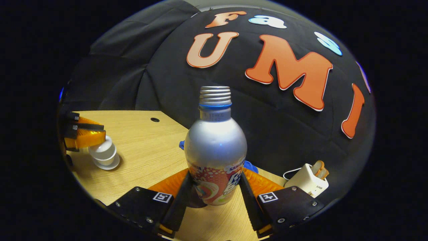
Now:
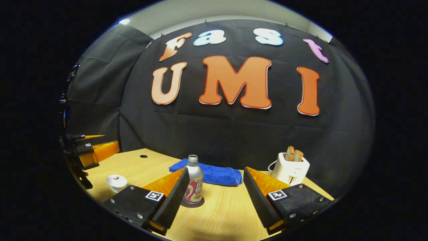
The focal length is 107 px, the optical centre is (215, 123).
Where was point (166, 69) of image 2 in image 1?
[211, 35]
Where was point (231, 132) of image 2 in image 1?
[269, 122]
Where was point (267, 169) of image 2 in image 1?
[282, 176]
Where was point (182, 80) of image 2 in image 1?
[229, 48]
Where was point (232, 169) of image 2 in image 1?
[251, 164]
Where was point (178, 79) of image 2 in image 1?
[224, 46]
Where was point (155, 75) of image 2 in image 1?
[197, 39]
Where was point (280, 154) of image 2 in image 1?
[307, 165]
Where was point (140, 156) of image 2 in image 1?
[151, 118]
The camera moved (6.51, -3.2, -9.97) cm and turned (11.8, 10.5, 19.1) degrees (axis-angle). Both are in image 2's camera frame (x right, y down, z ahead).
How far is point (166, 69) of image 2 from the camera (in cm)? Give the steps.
Same point in image 1: (211, 35)
Lens distortion: too large to triangulate
Estimated depth ≈ 60.7 cm
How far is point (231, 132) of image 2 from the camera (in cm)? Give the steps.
Same point in image 1: (269, 122)
Lens distortion: too large to triangulate
Estimated depth ≈ 52.0 cm
